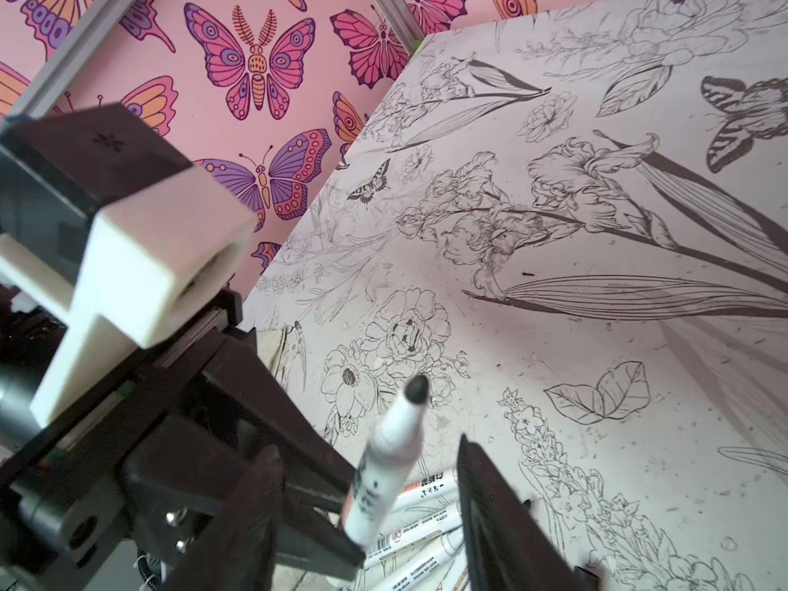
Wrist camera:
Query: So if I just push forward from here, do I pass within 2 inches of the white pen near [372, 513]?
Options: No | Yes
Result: Yes
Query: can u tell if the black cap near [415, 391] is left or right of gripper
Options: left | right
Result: right
